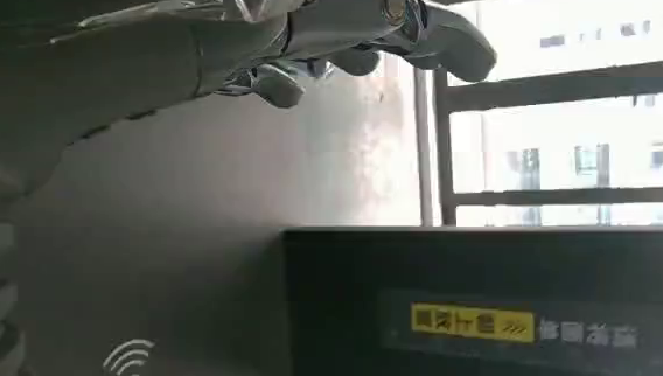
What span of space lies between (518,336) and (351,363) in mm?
141

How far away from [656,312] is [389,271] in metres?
0.184

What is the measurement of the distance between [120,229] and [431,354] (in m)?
0.232

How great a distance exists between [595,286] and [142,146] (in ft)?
0.985

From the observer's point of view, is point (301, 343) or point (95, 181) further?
point (301, 343)

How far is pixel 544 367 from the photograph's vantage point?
0.325 meters

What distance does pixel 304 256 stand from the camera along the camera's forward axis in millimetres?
436

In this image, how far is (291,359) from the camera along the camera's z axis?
44.9 centimetres

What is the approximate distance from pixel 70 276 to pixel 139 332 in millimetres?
61

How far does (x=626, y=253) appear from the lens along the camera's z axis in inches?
11.77

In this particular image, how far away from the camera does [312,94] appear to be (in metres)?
0.541

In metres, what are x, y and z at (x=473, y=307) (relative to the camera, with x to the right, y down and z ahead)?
(0.102, 0.086, 0.352)

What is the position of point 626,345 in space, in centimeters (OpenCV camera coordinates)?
(18.5, 9.9, 29.8)

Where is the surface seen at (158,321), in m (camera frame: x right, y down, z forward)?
(-0.108, 0.084, 0.323)

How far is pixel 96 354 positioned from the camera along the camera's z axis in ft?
0.919

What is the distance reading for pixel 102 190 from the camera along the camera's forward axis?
29.0cm

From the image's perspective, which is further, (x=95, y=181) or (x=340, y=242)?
(x=340, y=242)

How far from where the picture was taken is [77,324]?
271 mm

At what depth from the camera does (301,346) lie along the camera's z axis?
439mm

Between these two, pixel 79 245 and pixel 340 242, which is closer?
pixel 79 245

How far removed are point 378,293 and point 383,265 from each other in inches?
0.91
